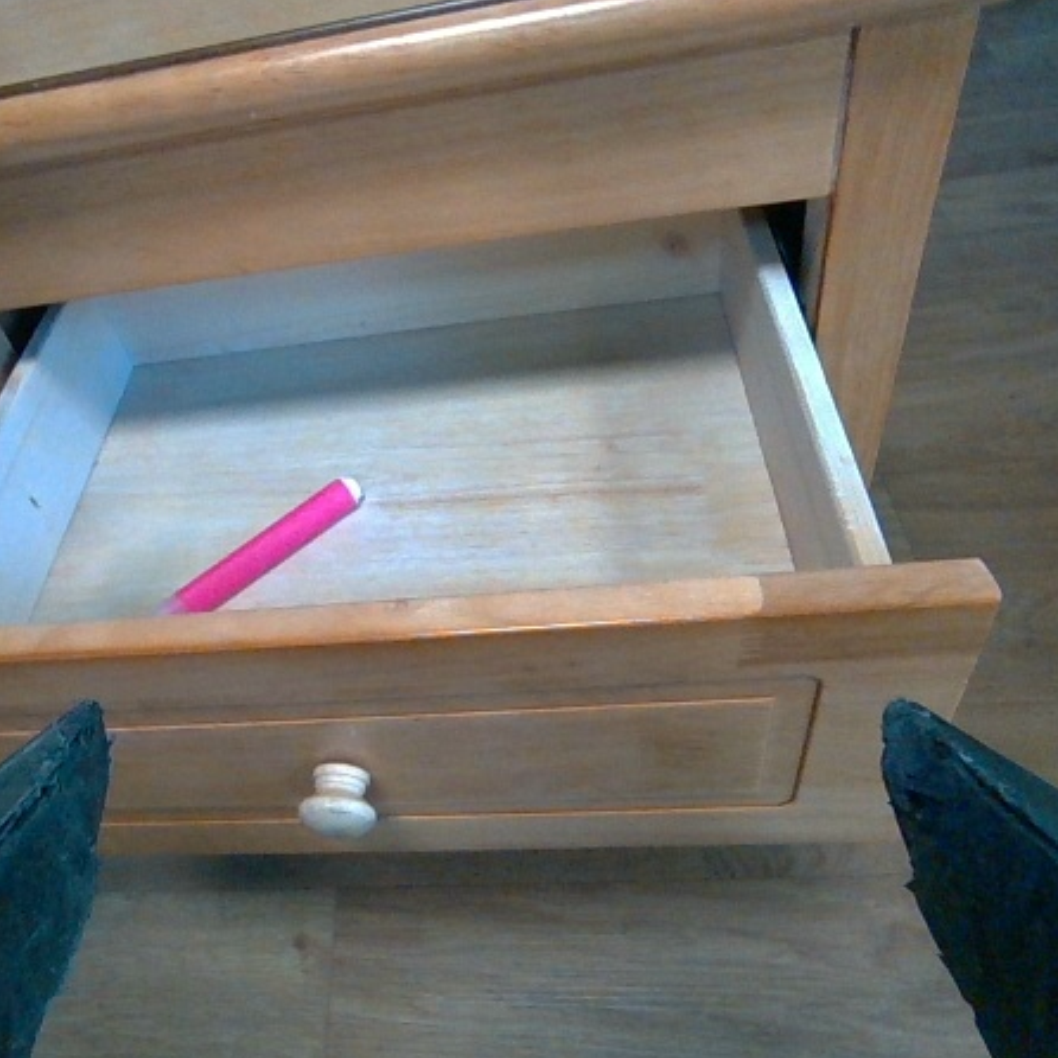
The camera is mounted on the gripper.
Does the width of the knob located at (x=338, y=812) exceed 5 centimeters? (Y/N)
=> N
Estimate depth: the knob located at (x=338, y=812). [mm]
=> It's roughly 294 millimeters from the lens.
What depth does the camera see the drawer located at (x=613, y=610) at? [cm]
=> Looks like 24.4 centimeters.
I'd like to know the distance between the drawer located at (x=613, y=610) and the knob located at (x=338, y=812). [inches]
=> About 4.4 inches, straight-line.
